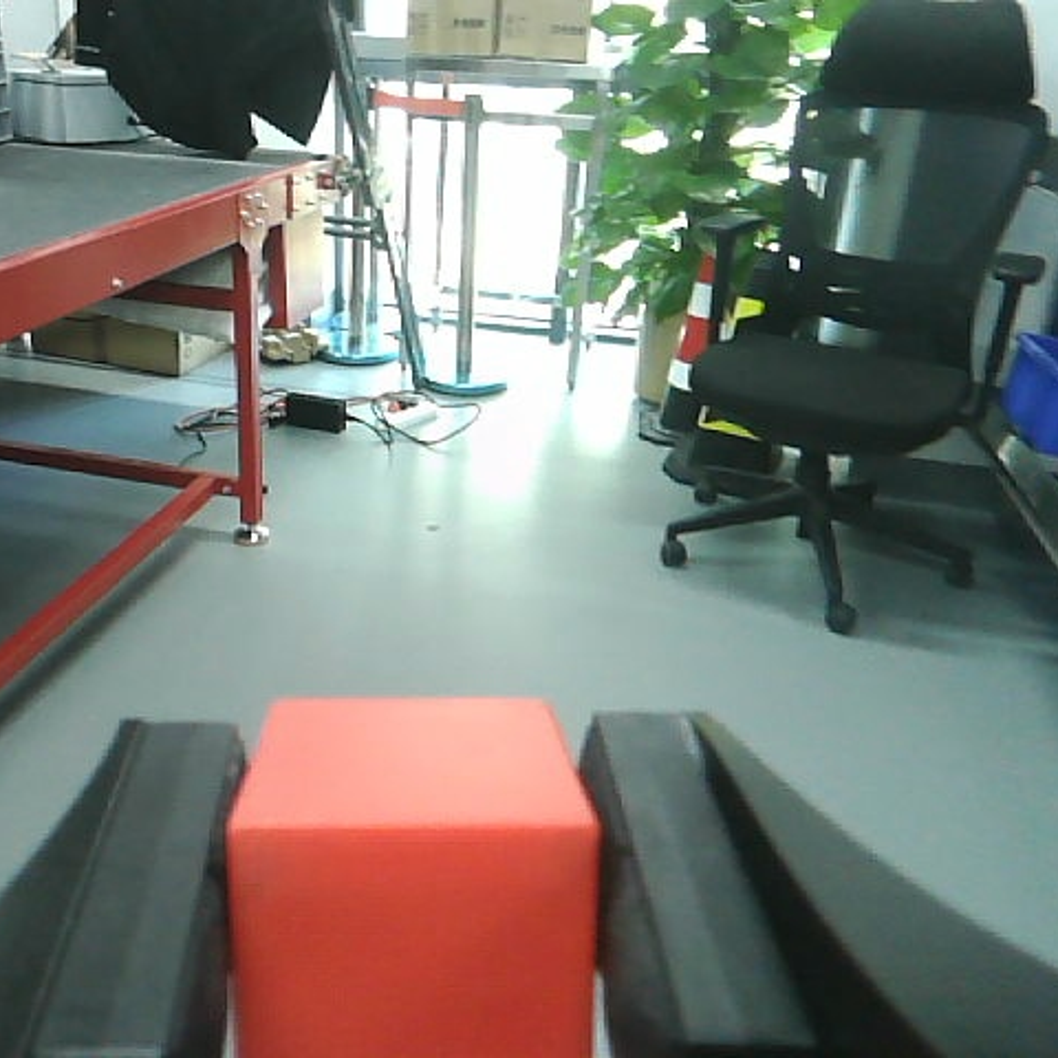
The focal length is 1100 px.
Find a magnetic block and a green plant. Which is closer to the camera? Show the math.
Magnetic block: pixel (413, 836), depth: about 9.0 cm
Green plant: pixel (713, 76), depth: about 283.0 cm
Comparison: 9.0 < 283.0
Closer: magnetic block
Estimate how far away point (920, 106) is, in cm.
221.6
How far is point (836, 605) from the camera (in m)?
2.120
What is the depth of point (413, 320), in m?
3.216
